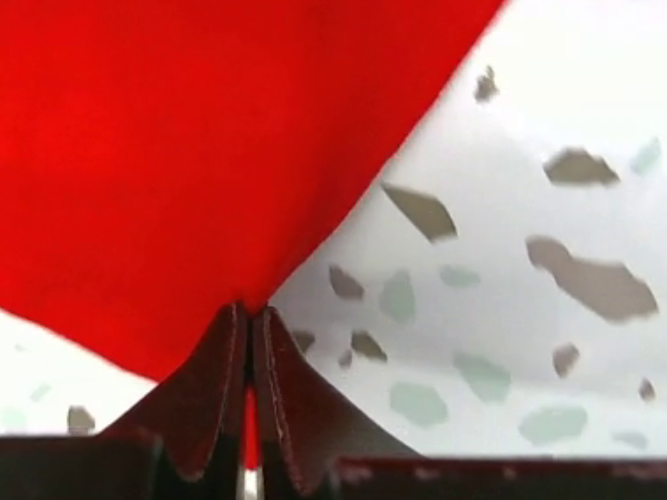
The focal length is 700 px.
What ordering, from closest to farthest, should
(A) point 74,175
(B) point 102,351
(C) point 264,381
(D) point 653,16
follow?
(C) point 264,381
(D) point 653,16
(A) point 74,175
(B) point 102,351

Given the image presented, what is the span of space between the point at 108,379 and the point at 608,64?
13.7 cm

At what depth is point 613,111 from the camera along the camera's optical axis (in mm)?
133

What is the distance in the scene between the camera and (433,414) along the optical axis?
0.569ft

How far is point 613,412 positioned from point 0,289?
15.0cm

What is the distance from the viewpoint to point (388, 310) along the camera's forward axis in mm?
160

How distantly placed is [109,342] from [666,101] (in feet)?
0.433

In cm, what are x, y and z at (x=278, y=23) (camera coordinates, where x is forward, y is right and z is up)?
(12.8, -1.0, 4.2)

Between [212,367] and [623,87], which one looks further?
[623,87]

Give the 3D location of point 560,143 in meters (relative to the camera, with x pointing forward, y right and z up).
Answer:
(0.137, 0.043, 0.020)

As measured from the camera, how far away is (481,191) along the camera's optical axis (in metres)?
0.143

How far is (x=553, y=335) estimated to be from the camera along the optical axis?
6.26 inches

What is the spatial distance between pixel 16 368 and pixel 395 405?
101 millimetres

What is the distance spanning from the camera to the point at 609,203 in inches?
5.61

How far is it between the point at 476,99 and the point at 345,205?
1.30 inches

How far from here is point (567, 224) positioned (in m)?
0.145

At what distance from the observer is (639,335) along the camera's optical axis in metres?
0.157

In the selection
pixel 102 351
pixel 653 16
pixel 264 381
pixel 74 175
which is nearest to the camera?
pixel 264 381

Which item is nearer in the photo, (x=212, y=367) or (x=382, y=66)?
(x=212, y=367)

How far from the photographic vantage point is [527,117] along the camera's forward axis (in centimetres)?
13.5

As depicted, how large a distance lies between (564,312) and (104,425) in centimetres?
12.2

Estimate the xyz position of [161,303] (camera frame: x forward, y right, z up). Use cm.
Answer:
(16.1, -4.1, -1.3)

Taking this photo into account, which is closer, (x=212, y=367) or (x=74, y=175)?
(x=212, y=367)
